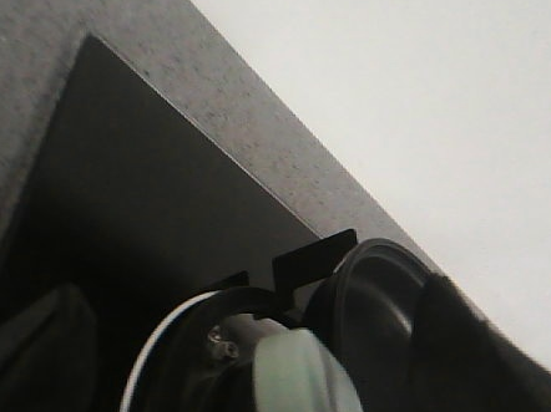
Which has the larger depth value, pixel 167,66 or pixel 468,224? Answer: It would be pixel 468,224.
Which has the larger depth value, pixel 43,127 or pixel 532,31? Answer: It would be pixel 532,31.
Which has the larger depth value, pixel 264,284 or pixel 342,24? Answer: It would be pixel 342,24.
Checking: how far is pixel 24,35 from pixel 468,224? Answer: Roughly 41.5 centimeters.
Compute the depth of pixel 24,35 in camera coordinates. Answer: Roughly 27.9 centimeters.
Pixel 342,24 to pixel 43,127, how far? Answer: roughly 22.6 centimeters
Find the real distance, not the image one, between pixel 167,66 and pixel 532,31. Answer: About 24.2 centimeters, straight-line.
